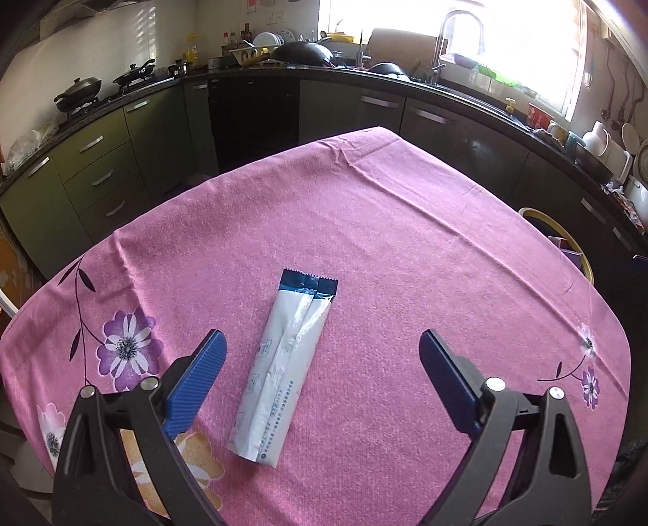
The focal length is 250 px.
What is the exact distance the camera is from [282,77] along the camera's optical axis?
745 millimetres

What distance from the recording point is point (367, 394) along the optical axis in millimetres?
127

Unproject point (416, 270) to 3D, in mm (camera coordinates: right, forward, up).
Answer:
(77, 192, -4)

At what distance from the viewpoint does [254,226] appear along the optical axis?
211 mm

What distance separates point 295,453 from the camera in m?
0.103

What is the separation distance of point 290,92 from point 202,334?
946mm

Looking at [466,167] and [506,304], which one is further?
[466,167]

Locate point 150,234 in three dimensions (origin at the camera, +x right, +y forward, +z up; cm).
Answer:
(-14.4, 17.4, 2.6)

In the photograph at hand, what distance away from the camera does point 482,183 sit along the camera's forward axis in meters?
0.624

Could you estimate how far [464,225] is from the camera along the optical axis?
239mm

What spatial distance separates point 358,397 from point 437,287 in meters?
0.106

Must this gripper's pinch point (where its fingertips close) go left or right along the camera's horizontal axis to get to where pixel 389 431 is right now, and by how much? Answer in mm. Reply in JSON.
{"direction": "right", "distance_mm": 38}

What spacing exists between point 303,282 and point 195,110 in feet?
4.831

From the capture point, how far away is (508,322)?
6.34 inches

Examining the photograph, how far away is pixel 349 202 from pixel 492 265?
0.518ft

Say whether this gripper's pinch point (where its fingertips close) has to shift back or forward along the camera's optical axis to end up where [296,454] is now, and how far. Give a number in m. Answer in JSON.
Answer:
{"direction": "back", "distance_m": 0.028}

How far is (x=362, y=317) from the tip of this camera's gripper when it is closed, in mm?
41

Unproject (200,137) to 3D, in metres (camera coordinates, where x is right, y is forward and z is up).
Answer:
(-0.723, 1.216, 0.763)

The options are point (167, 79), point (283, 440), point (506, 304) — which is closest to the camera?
point (283, 440)

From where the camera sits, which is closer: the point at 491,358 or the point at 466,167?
the point at 491,358

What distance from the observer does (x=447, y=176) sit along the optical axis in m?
0.309

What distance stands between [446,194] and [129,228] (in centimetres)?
35.1

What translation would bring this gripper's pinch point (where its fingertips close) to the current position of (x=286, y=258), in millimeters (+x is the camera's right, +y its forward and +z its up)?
(-26, 60, 40)

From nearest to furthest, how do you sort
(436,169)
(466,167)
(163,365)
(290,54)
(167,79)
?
(163,365), (436,169), (466,167), (290,54), (167,79)

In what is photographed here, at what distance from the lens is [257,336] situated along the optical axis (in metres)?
0.147

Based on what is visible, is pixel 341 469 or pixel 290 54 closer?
pixel 341 469

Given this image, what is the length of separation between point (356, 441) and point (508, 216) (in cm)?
32.7
